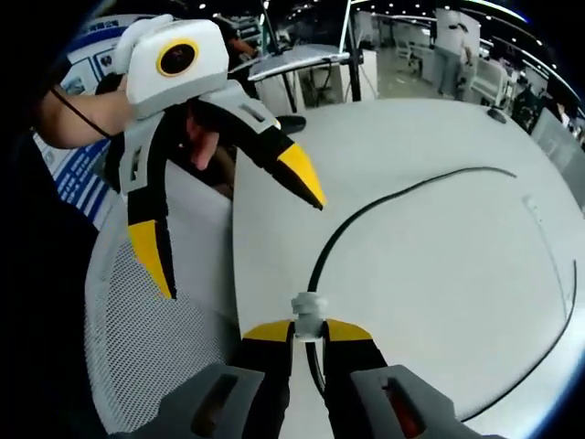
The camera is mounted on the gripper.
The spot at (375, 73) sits 128.6 cm from the camera.
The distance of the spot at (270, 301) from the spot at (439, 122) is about 55.5 cm.
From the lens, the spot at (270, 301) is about 21.5 cm away.
